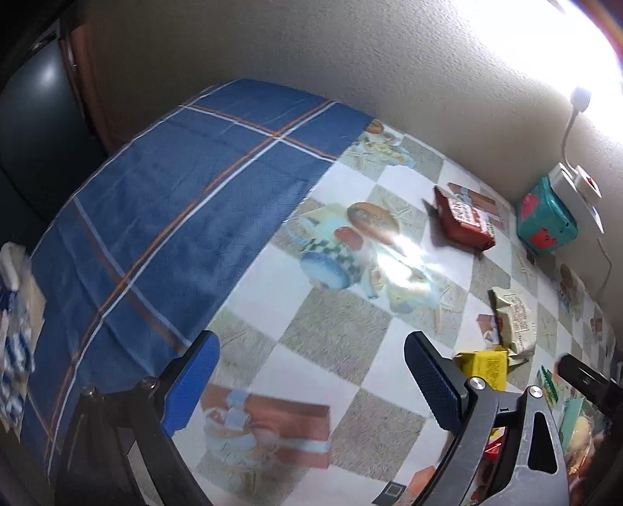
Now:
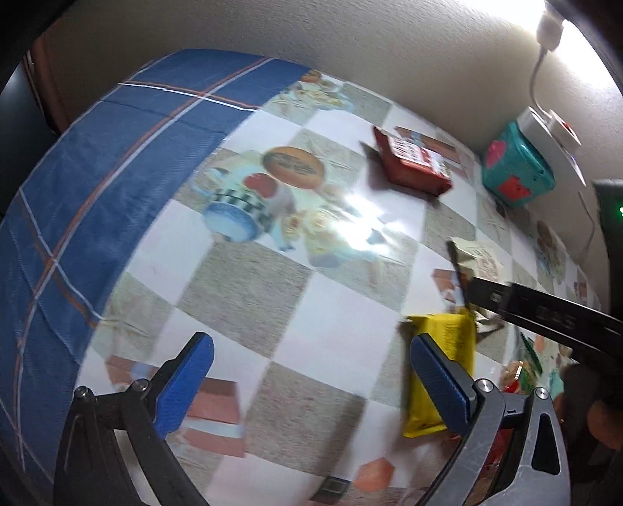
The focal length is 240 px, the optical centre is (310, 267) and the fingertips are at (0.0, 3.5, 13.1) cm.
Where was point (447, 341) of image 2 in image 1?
[487, 372]
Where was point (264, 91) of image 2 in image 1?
[336, 139]
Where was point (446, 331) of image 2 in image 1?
[487, 365]
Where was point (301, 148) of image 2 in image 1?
[378, 205]
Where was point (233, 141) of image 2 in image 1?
[318, 191]
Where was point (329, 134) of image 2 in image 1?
[398, 191]
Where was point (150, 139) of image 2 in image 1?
[233, 175]
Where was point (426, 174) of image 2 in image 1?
[476, 234]
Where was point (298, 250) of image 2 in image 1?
[381, 298]
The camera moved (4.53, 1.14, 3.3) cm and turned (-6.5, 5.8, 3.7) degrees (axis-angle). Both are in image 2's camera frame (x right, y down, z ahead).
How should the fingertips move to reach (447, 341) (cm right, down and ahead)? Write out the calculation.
In image 1: (487, 372)
Lens distortion: too large to triangulate
Depth by eye ≈ 13.1 cm
Right of the camera ≈ 8.8 cm
Down from the camera ≈ 4.8 cm
From the fingertips = (right, down, depth) - fingertips = (8.8, 4.8, 13.1) - (0.0, 3.5, 13.1) = (8.8, 1.3, 0.0) cm
Between the fingers? no
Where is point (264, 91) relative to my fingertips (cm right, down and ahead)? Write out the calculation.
In image 1: (336, 139)
Lens distortion: too large to triangulate
Depth by eye ≈ 20.7 cm
Right of the camera ≈ -5.0 cm
Down from the camera ≈ -19.4 cm
From the fingertips = (right, down, depth) - fingertips = (-5.0, -19.4, 20.7) - (0.0, 3.5, 13.1) = (-5.0, -22.9, 7.6) cm
Between the fingers? no
